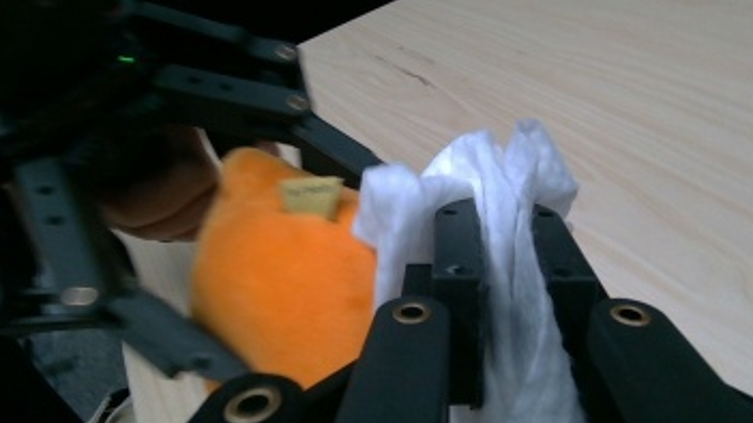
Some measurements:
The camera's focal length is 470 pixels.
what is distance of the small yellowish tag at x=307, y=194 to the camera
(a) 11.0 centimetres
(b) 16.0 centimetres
(a)

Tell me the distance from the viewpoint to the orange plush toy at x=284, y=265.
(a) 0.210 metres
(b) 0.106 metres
(b)

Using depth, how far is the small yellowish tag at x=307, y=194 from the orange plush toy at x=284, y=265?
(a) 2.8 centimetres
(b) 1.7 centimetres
(b)

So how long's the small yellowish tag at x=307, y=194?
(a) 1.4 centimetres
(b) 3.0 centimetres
(a)

